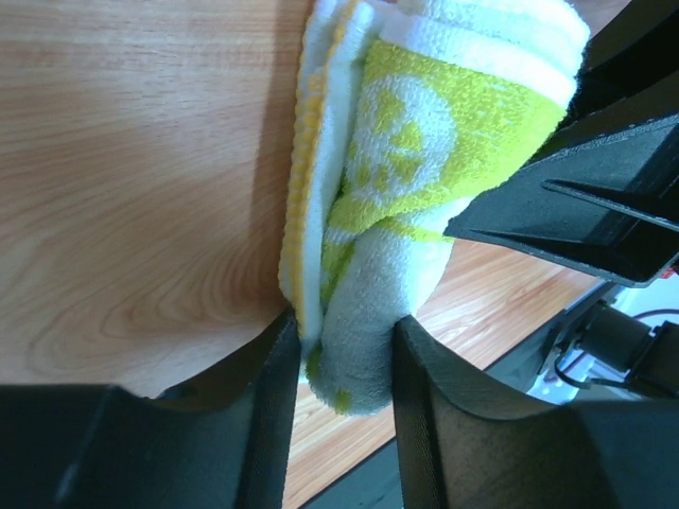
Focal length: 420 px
When point 16,278 and point 128,383 are compared by distance to the camera, the closer is point 16,278.
As far as I can tell, point 448,320 is 24.7 centimetres from the camera.
The nearer to the camera, of point 517,69 and point 487,203, is point 517,69.
Looking at point 590,224 and point 126,124, the camera sits closer to point 126,124.
